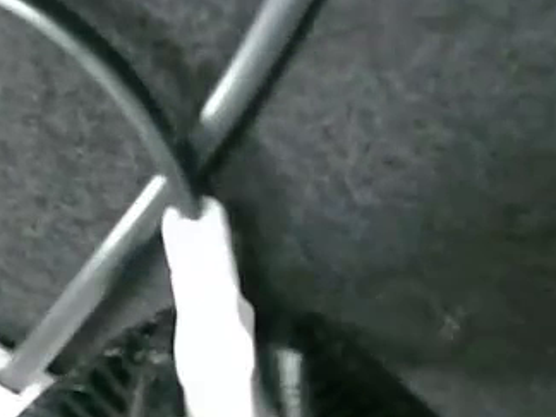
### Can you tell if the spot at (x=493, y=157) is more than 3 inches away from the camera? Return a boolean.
true

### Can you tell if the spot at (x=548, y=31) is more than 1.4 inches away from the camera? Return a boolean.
true

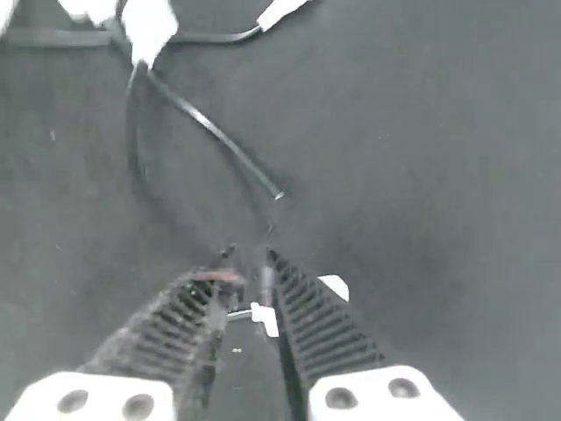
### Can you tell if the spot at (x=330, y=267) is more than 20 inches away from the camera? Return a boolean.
false

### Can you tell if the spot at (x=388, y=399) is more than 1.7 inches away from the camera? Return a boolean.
true

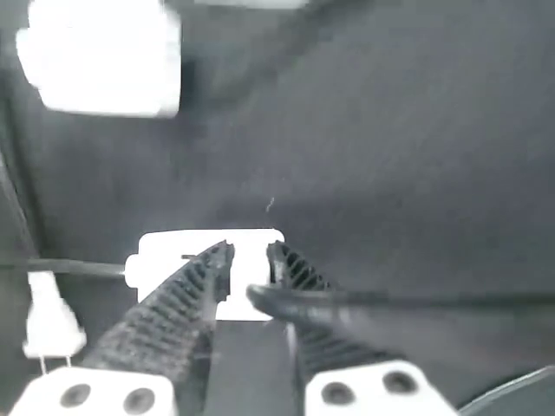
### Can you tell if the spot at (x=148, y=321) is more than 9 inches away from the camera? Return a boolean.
false

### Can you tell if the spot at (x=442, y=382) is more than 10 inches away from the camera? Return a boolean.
false

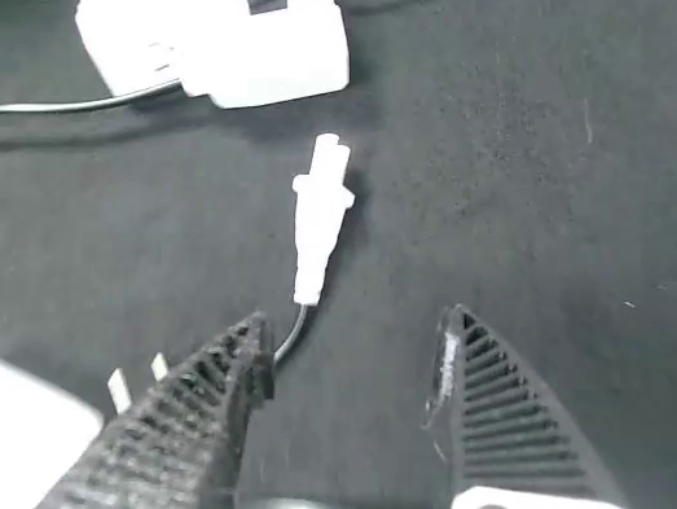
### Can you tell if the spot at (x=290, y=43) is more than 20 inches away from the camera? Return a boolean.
false

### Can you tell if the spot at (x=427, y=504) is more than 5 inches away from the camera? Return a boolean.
true

